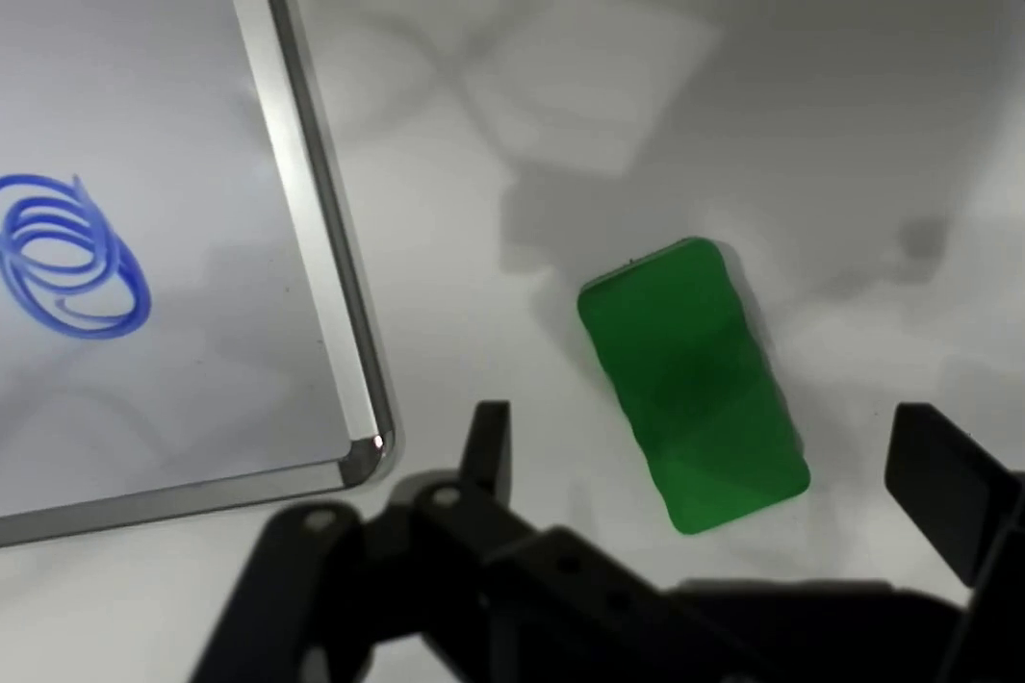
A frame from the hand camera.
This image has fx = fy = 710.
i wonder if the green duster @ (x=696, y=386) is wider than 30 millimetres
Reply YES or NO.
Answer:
YES
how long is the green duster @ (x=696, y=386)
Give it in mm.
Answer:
About 106 millimetres
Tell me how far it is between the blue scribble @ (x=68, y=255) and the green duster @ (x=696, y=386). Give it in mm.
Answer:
About 246 millimetres
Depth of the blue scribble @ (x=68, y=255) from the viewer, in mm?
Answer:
About 273 millimetres
